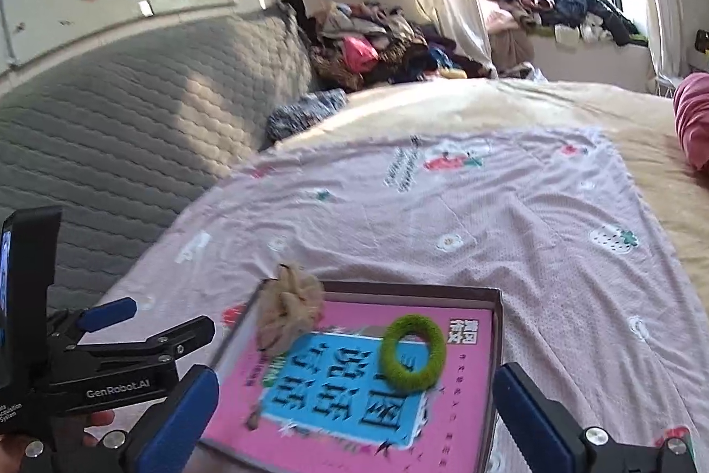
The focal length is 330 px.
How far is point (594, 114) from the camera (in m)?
0.721
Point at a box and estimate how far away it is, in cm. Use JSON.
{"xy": [485, 377], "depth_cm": 28.4}
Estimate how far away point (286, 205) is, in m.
0.625
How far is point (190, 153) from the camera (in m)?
0.855
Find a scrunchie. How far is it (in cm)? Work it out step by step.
Pixel: (288, 312)
Opposite edges: (275, 356), (301, 271)
Size in pixels = √((301 - 275)² + (356 - 271)²) = 89 px
Real size ≈ 10.2 cm
Depth = focal length × real size / size in pixels = 330 × 10.2 / 89 = 37.8 cm
